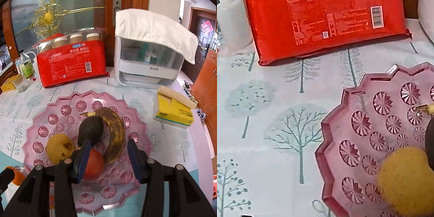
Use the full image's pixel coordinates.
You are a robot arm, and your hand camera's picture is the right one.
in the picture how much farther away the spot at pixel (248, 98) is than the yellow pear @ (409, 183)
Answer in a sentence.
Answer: Measured from the camera, the spot at pixel (248, 98) sits behind the yellow pear @ (409, 183) by 19.0 centimetres.
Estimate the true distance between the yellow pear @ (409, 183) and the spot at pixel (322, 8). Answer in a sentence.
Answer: The real-world distance between the yellow pear @ (409, 183) and the spot at pixel (322, 8) is approximately 31.8 centimetres.
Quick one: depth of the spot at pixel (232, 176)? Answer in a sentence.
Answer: The spot at pixel (232, 176) lies at roughly 29.3 centimetres from the camera.
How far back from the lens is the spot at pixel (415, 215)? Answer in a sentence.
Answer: Judging by eye, the spot at pixel (415, 215) is 20.1 centimetres from the camera.
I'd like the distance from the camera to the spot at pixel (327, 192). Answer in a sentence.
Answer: The spot at pixel (327, 192) appears at a camera distance of 19.7 centimetres.
